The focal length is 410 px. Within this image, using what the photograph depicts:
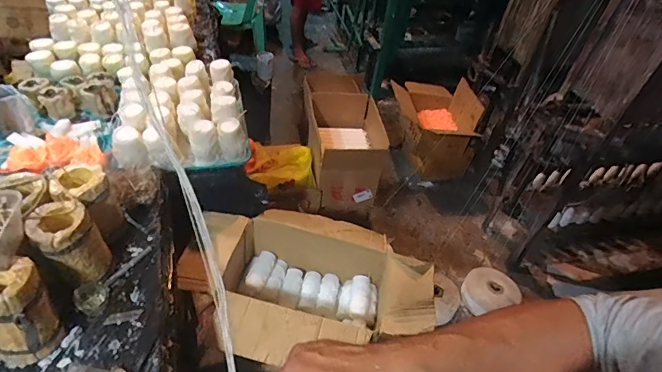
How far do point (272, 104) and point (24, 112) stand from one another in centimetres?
117.6

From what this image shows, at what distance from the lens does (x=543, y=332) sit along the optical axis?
387mm

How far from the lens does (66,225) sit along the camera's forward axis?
0.69 metres

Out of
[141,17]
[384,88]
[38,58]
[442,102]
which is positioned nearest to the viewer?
[38,58]

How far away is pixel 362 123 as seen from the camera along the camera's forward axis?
1.74 m

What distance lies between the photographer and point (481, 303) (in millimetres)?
1600

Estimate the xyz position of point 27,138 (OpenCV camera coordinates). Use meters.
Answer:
(-0.775, -0.120, 1.049)

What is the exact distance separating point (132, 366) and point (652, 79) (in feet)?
5.17

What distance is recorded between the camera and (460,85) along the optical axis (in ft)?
6.24

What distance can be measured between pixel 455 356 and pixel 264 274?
0.80 metres

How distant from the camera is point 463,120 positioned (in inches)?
73.88

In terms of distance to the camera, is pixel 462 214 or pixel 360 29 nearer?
pixel 462 214

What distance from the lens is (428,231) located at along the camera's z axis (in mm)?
1940

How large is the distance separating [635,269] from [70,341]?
89.26 inches

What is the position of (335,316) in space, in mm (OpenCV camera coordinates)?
(11, 352, 1109)

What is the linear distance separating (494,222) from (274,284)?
47.41 inches

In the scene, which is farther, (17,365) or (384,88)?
(384,88)

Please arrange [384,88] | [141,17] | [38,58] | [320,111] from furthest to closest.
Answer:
[384,88], [320,111], [141,17], [38,58]

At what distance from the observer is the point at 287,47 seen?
2.80 m

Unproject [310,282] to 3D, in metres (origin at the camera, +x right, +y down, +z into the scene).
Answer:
(-0.056, 0.268, 1.142)

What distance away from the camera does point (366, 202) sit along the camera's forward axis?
1667 millimetres

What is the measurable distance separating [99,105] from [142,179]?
0.42 metres

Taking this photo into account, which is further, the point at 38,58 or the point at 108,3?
the point at 108,3
